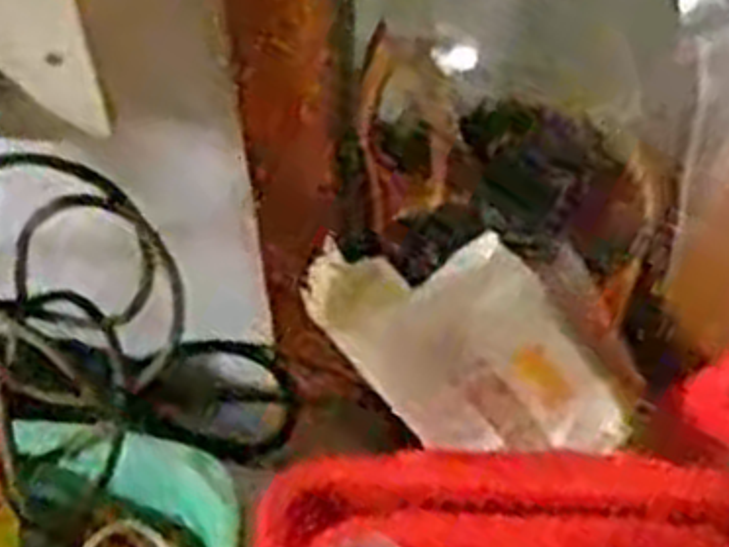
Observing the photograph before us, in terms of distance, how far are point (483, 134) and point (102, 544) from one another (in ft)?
0.860

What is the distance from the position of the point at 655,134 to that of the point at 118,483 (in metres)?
0.270

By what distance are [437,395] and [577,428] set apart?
0.217ft

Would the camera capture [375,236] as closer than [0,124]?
No

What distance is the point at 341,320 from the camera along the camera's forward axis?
1.911 ft

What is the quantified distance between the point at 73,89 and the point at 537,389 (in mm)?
229

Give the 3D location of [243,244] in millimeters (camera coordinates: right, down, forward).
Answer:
(-53, -13, 675)

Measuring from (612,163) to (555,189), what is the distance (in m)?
0.023

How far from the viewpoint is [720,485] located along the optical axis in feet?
2.090

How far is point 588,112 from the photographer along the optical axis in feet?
1.802

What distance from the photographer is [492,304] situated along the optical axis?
58.4 centimetres

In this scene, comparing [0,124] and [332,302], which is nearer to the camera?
[0,124]

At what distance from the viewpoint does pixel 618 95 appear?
54.4cm

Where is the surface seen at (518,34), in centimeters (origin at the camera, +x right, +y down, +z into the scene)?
(5.3, -8.2, 54.1)

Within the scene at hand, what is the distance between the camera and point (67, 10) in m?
0.494

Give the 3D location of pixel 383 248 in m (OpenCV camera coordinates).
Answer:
(0.007, -0.009, 0.582)

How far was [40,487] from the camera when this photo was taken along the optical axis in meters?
0.676

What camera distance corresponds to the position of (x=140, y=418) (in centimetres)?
71.8

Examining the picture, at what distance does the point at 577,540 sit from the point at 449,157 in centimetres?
17.4

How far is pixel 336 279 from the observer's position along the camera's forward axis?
1.898 ft
